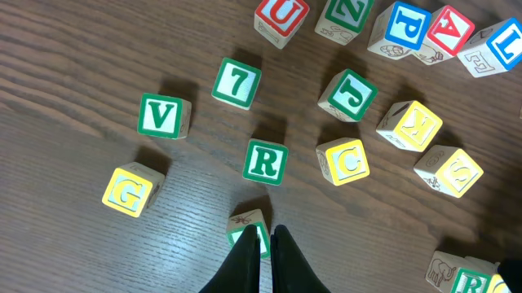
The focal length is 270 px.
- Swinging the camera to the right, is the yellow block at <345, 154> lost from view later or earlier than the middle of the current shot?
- Later.
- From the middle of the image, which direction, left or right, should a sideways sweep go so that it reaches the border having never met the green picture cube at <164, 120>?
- Right.
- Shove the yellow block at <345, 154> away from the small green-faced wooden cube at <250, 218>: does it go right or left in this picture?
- Right.
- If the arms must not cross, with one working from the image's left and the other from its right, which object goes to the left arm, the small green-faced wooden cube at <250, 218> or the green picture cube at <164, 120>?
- The green picture cube.
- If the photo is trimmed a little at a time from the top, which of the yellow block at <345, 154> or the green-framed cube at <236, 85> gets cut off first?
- The green-framed cube.
